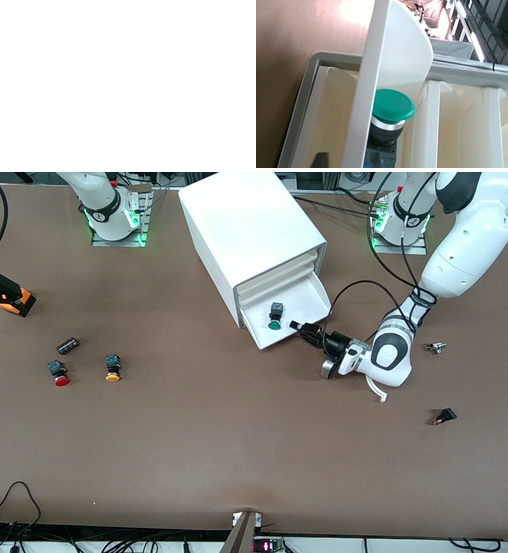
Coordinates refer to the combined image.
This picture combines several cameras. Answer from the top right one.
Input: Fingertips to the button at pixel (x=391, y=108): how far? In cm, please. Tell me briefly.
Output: 5.0 centimetres, roughly.
